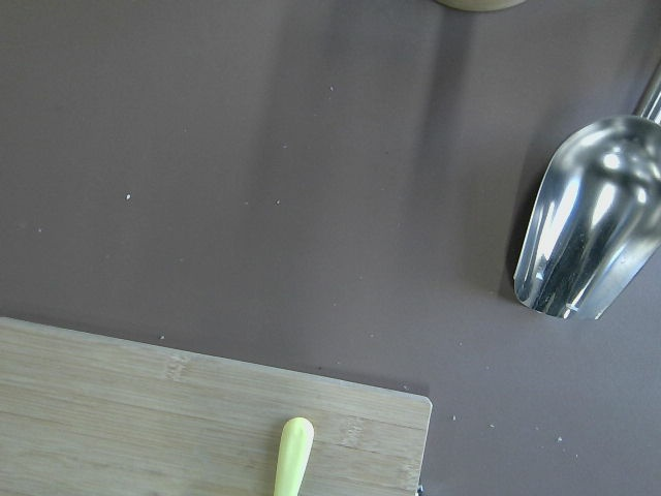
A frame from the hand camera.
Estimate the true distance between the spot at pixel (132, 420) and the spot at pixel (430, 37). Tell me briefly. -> About 35.9 centimetres.
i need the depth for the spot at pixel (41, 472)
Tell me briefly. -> Somewhere near 34.1 centimetres.
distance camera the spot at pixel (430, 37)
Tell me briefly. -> Roughly 36.5 centimetres.
